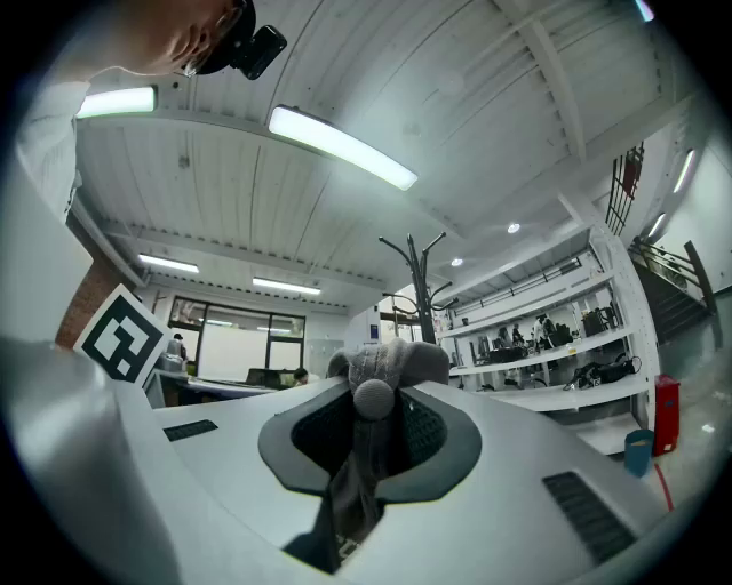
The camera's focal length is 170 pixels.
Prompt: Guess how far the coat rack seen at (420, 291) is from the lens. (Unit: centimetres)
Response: Around 66.6 centimetres

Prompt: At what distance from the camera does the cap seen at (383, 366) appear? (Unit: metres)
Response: Around 0.094 metres

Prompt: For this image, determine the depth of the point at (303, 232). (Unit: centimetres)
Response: Around 216.6 centimetres

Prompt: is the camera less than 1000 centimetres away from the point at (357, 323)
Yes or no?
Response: Yes

